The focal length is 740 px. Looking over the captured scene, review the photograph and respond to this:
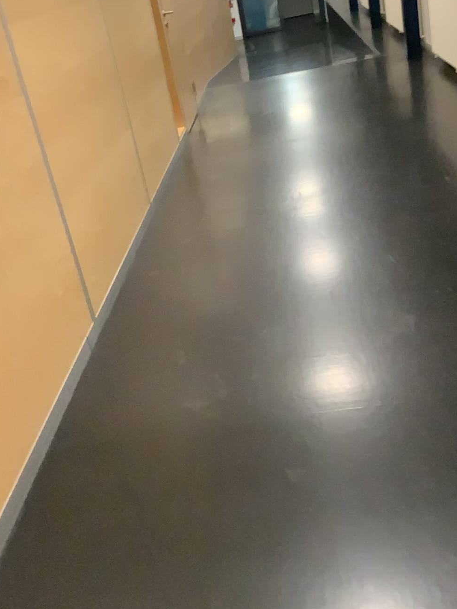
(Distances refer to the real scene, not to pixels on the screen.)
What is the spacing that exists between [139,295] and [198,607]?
194cm

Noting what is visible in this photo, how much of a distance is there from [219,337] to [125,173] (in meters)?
1.54

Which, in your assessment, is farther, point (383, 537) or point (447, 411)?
point (447, 411)

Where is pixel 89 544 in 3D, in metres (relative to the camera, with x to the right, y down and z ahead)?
(-0.38, 0.66, 2.08)

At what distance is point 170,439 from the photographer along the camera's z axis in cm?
244

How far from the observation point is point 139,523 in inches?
83.2

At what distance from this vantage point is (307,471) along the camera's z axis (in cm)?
217

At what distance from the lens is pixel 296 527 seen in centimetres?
198

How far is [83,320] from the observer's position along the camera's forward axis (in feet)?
10.2

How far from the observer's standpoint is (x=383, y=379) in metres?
2.51

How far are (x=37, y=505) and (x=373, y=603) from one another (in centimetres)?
107

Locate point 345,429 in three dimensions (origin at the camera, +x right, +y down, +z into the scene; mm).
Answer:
(363, 385, 2312)

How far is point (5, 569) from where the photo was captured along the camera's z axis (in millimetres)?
2049

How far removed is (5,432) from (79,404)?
533 millimetres

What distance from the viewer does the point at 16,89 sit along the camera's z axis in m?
2.66

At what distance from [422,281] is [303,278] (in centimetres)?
54

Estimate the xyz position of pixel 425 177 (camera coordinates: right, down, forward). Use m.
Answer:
(1.15, -0.74, 4.27)

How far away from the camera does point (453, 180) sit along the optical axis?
4.13 m

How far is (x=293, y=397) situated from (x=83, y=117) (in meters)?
1.77
